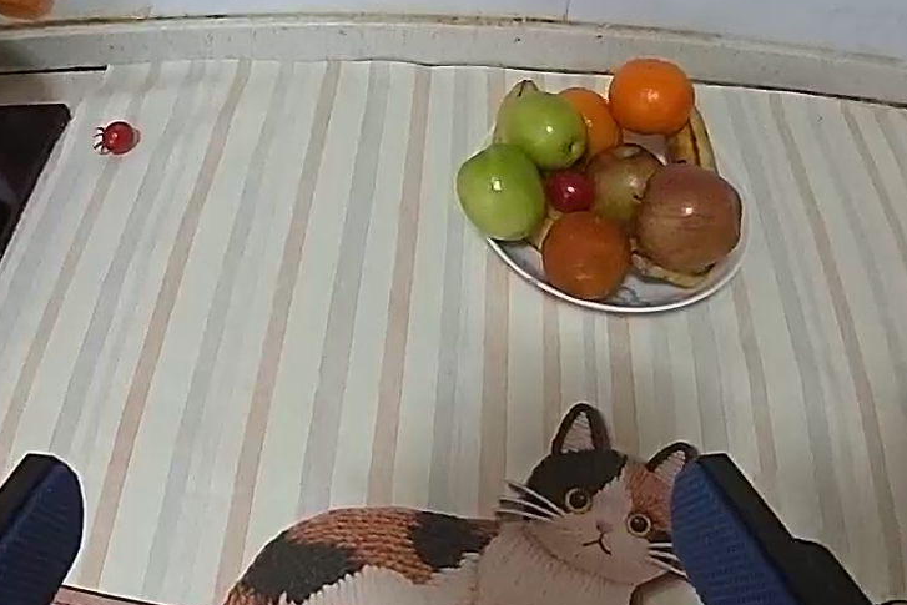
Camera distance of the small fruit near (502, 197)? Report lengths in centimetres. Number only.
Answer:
47.1
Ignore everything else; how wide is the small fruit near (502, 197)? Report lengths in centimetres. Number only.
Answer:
5.4
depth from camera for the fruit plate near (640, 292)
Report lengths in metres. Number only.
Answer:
0.492
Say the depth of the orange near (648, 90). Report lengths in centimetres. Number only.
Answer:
50.2
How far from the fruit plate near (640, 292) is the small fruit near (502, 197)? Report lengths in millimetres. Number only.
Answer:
119
